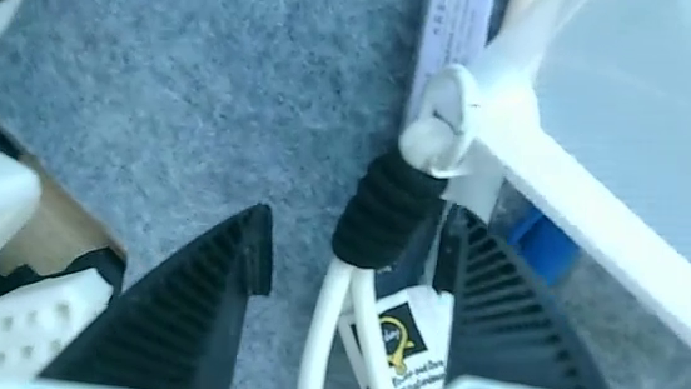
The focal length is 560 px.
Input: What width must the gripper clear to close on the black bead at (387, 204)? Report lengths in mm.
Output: 16 mm.
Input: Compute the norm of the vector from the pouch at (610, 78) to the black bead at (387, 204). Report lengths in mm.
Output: 71 mm.
